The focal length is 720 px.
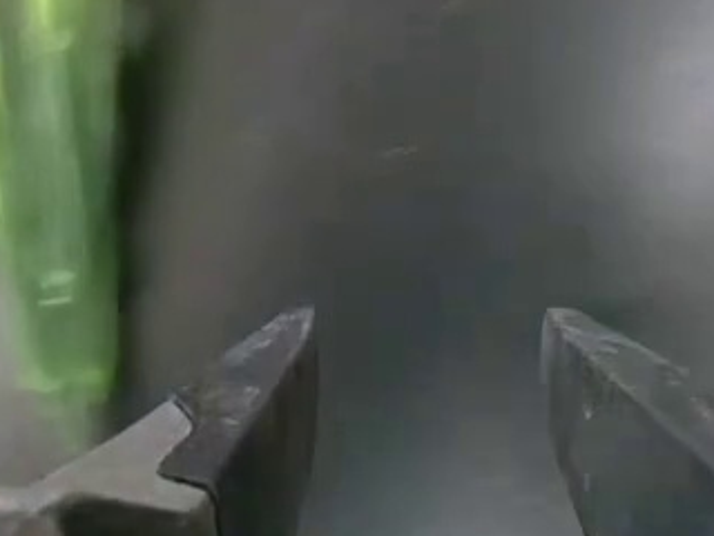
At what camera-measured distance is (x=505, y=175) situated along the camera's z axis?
0.539ft

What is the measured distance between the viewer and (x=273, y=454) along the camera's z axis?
0.077 metres

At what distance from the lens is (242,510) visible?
0.220 feet

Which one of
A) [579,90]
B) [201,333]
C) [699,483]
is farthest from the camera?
[201,333]

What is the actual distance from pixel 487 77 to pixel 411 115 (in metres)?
0.020

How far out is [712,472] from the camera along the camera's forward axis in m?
0.062

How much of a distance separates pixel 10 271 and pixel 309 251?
0.083 metres

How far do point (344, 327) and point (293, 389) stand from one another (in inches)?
3.58

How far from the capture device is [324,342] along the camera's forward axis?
17.7 cm

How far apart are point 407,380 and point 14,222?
109 millimetres

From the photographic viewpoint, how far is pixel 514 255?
16.4 cm

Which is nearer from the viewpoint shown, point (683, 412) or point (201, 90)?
point (683, 412)

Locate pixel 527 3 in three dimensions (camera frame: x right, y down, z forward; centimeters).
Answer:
(3.9, -6.1, 16.2)

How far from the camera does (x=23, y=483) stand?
0.660 feet

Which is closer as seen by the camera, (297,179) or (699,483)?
(699,483)

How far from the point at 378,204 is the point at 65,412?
0.334 ft

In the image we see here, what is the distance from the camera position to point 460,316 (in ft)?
0.552

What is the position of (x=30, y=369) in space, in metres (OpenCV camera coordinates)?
(-0.088, 0.027, 0.198)

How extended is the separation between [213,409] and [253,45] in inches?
5.05

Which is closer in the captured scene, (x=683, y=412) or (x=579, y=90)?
(x=683, y=412)

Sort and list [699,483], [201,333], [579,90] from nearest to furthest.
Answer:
[699,483] → [579,90] → [201,333]

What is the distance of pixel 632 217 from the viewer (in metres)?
0.157

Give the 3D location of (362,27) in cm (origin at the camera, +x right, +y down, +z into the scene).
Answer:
(0.1, -5.8, 17.2)
